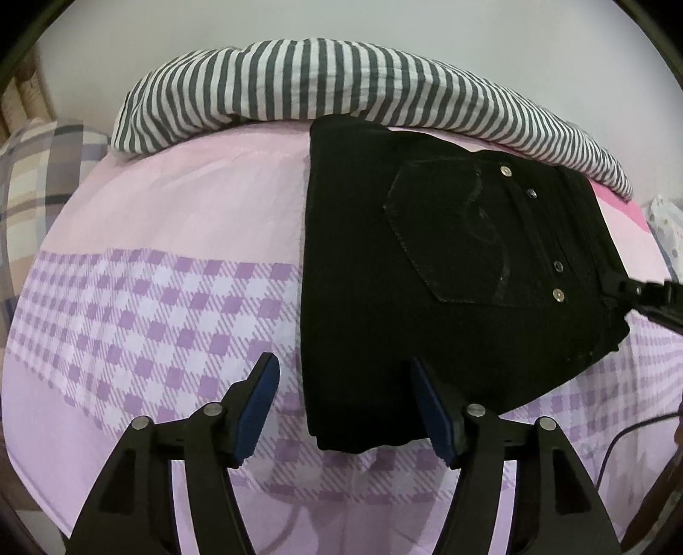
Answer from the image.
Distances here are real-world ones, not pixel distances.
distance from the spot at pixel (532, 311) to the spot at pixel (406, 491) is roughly 0.128 meters
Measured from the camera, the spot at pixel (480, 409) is 0.074 meters away.
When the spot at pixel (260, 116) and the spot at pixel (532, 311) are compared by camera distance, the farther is the spot at pixel (260, 116).
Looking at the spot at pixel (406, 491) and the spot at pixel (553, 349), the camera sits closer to the spot at pixel (406, 491).
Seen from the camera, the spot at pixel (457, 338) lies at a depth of 0.126 meters.
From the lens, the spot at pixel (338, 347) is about 0.124 meters away.
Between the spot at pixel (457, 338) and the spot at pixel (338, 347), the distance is 0.062 meters.
